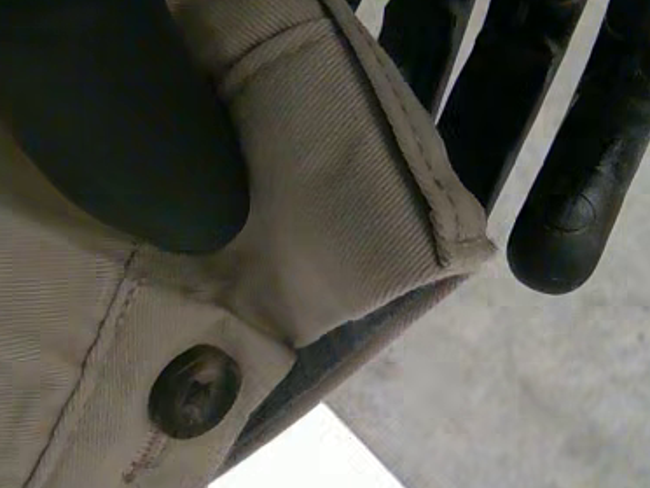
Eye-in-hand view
What's the depth of the spot at [418, 480] in this frame (mm)? Reply in plain English.
The camera is 674 mm from the spot at [418, 480].
What's the depth to the spot at [324, 427] (mm)? Reply in plain English.
I'd say 660 mm.
How much distance separates the camera from the spot at [607, 270] (mm)? Reply in plain English.
I'd estimate 606 mm.
How long would a straight line from the spot at [605, 373] to the spot at [607, 270] be (mm)? Reply in plain English.
Straight line: 93 mm.
